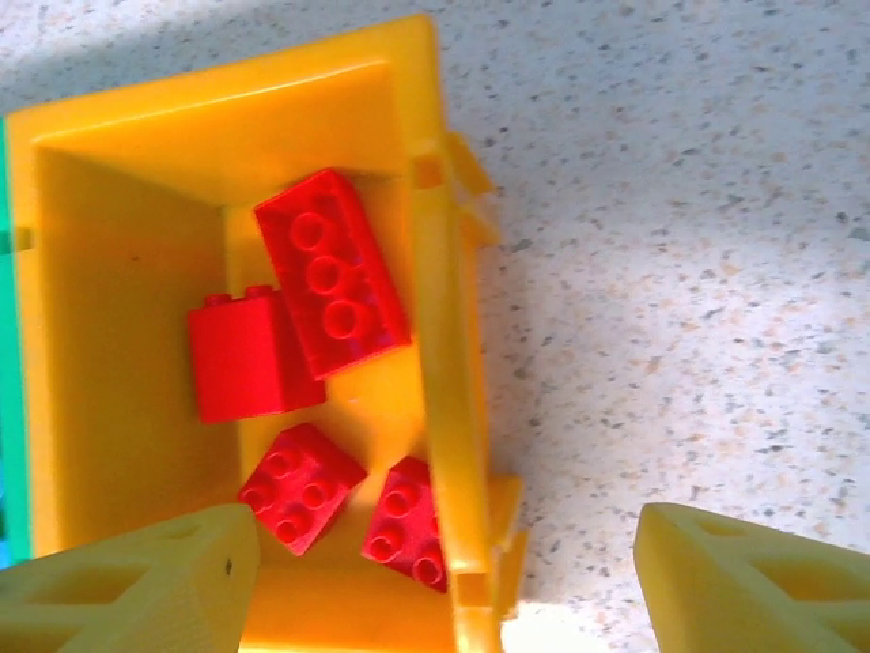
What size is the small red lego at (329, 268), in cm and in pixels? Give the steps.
Physical span ≈ 6.3 cm
Edge pixels: (298, 184), (363, 358)
Span in pixels = √((363 - 298)² + (358 - 184)²) = 186 px
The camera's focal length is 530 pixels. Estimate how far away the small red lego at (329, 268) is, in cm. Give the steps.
Distance from the camera = focal length × physical span / span in pixels = 530 × 6.3 / 186 = 18.0 cm
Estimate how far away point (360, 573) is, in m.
0.20
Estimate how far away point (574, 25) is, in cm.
17.9
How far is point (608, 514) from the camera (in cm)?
17.7
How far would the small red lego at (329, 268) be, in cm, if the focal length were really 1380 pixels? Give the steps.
Distance from the camera = focal length × physical span / span in pixels = 1380 × 6.3 / 186 = 46.7 cm
